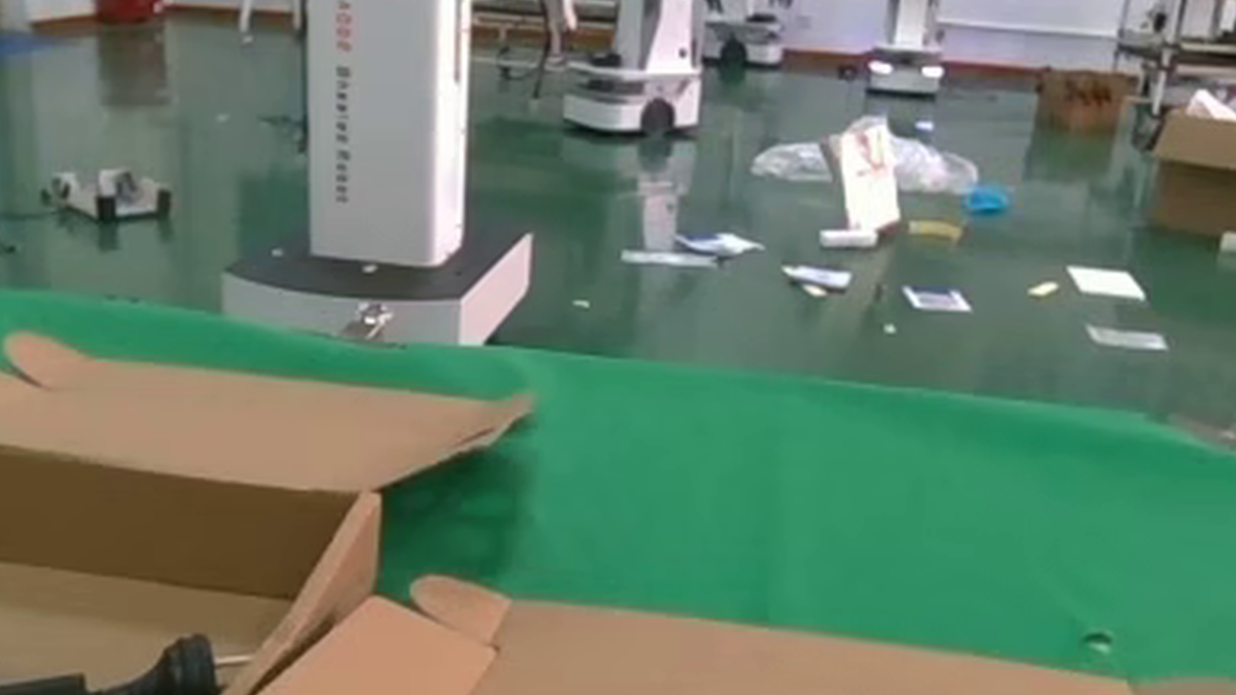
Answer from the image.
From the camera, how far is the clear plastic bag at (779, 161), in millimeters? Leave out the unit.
5210
